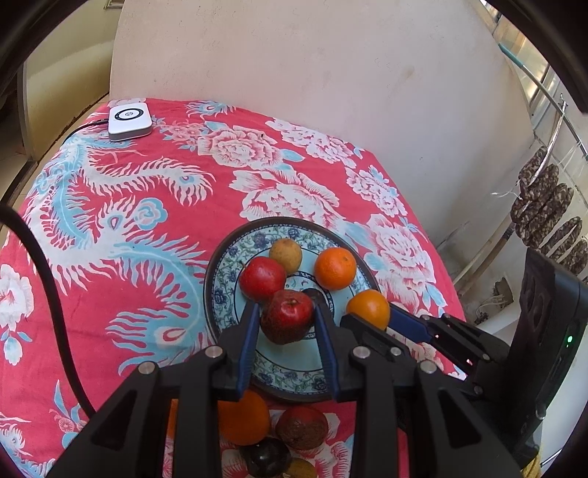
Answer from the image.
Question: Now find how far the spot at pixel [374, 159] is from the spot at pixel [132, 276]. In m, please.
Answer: 0.49 m

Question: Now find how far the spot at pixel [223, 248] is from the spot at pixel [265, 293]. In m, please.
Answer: 0.05 m

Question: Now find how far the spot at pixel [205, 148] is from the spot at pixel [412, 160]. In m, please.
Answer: 0.52 m

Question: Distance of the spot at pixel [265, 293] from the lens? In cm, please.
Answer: 14 cm

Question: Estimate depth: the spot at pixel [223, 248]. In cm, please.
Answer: 16 cm

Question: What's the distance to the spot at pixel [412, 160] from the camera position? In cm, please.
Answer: 49 cm

